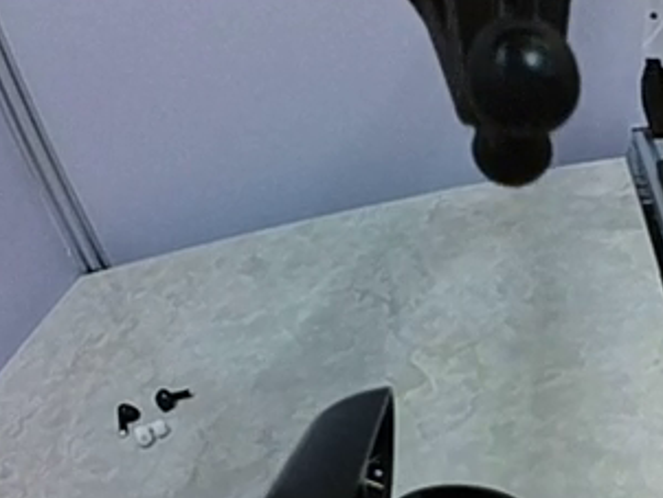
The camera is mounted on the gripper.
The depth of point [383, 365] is 550 mm.
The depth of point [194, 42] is 858 mm.
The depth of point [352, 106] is 850 mm.
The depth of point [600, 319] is 505 mm.
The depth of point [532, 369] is 482 mm.
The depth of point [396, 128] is 850 mm.
